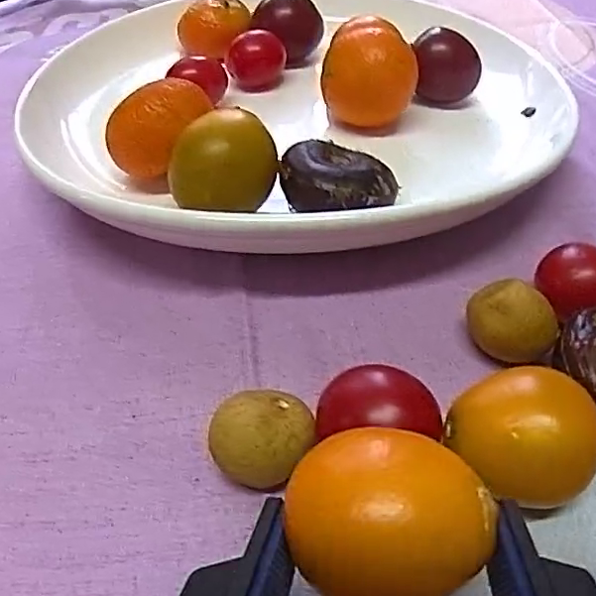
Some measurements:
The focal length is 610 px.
Would a small pan to the right move the orange fruit at pixel 388,517 closer to the edge of the picture?
Answer: no
Plotting raw top-origin pixel (x, y) centers on a standard y-up chart, which point sits nearer the chart's top, the orange fruit at pixel 388,517 or the red tomato at pixel 383,396?
Answer: the orange fruit
Say someone nudges the orange fruit at pixel 388,517 straight toward the middle of the picture. Would it slide left or right?
Answer: left
If the picture loses rows of pixels from its top, does the orange fruit at pixel 388,517 outlast the red tomato at pixel 383,396?
Answer: yes
With two side-by-side cameras at this spot, which would have the smaller pixel offset between views: the red tomato at pixel 383,396 or the orange fruit at pixel 388,517?
Answer: the red tomato
